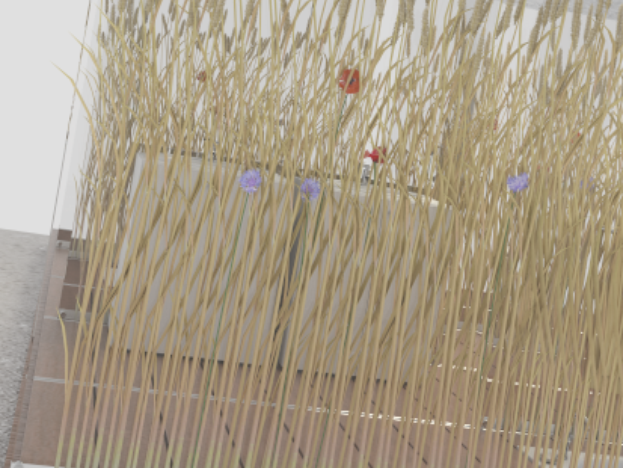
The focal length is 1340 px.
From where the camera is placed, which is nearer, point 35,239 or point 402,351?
point 402,351

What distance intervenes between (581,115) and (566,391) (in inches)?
32.0

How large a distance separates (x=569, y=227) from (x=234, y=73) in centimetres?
107

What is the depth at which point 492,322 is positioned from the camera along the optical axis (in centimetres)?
387

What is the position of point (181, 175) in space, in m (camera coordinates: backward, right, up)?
(-3.68, -0.35, 0.16)

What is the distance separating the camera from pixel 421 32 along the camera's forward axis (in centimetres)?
374

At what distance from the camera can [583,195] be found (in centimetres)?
387

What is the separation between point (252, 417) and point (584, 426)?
982 millimetres

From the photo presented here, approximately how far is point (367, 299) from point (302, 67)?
0.68 metres

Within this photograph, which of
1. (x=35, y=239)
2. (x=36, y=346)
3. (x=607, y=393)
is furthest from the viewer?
(x=35, y=239)

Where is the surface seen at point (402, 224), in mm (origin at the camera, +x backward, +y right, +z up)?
(-3796, 257, 28)

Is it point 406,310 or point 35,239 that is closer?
point 406,310

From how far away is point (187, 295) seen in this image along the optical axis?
12.2 feet

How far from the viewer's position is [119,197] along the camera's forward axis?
144 inches

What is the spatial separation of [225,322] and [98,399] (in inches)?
15.4

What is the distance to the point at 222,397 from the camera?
377cm

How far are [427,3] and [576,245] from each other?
834 mm

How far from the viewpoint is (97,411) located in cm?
372

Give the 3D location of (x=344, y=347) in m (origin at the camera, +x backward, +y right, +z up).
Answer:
(-3.81, 0.10, -0.32)

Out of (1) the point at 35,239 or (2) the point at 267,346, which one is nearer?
(2) the point at 267,346

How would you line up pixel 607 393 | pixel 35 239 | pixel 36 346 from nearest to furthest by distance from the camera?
pixel 36 346, pixel 607 393, pixel 35 239

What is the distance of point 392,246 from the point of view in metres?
3.80

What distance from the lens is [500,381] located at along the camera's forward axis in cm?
390
